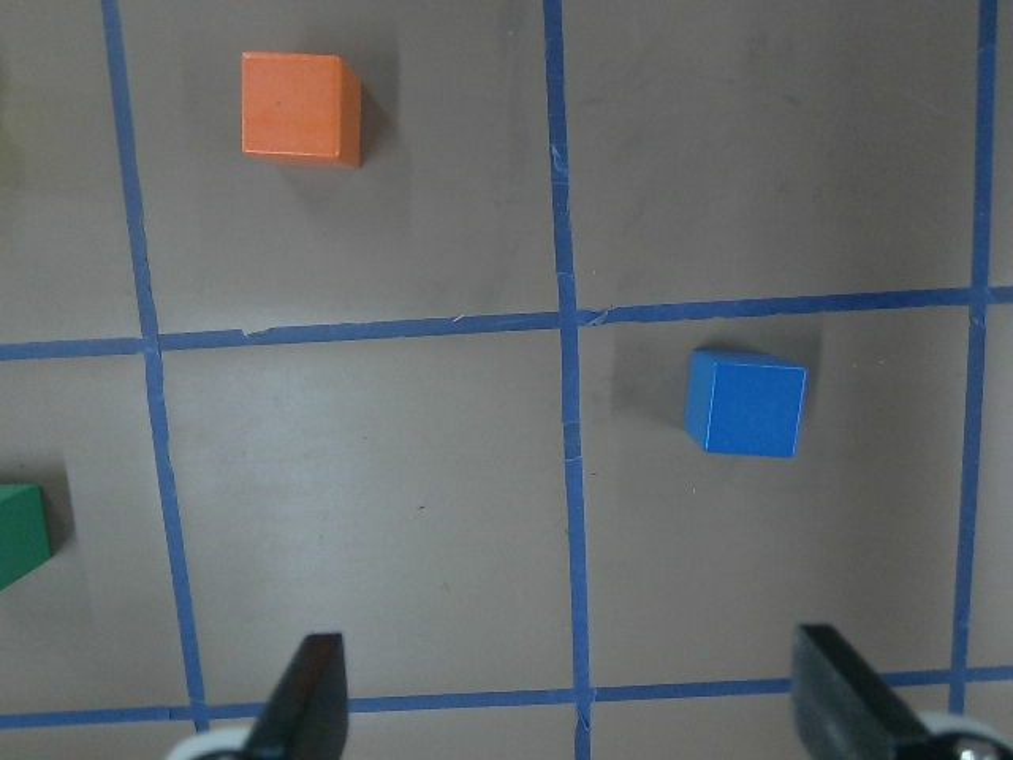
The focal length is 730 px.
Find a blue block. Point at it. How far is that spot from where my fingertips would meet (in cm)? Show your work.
Where the fingertips would meet: at (565, 650), depth ~ 16.0 cm
Blue block: at (744, 402), depth ~ 38.0 cm
Ahead = object depth - fingertip depth = 38.0 - 16.0 = 22.0 cm
Right of the fingertips ~ 10.8 cm
Down from the fingertips ~ -4.5 cm
Straight-line distance = sqrt(ahead**2 + right**2 + down**2) = sqrt(22.0**2 + 10.8**2 + (-4.5)**2) = 24.9 cm
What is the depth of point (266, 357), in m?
0.430
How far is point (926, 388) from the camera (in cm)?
42.9
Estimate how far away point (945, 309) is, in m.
0.422
